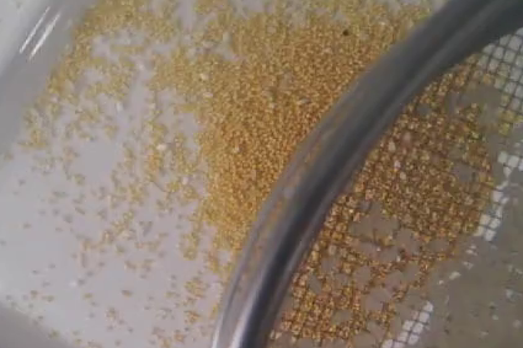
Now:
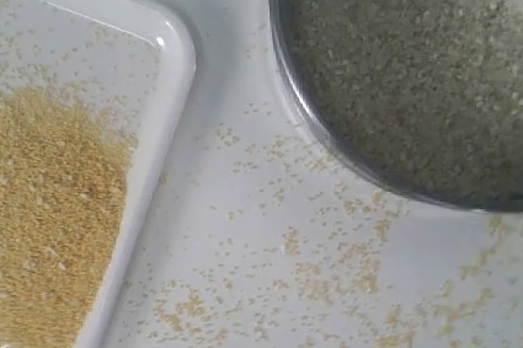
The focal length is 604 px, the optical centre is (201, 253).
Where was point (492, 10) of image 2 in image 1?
out of view
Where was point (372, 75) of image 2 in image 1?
out of view
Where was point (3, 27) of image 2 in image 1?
out of view
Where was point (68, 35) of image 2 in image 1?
out of view
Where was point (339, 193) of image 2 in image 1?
out of view
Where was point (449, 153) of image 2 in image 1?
out of view
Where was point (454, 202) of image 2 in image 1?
out of view
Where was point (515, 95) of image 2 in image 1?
out of view
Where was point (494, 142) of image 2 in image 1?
out of view
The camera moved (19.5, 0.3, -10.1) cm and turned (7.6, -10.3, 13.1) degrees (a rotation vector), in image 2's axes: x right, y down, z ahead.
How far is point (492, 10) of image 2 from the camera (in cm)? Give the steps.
Same point in image 1: out of view, so can't triangulate
Estimated depth ≈ 30.7 cm
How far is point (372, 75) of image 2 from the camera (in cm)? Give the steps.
Same point in image 1: out of view, so can't triangulate
Estimated depth ≈ 30.8 cm
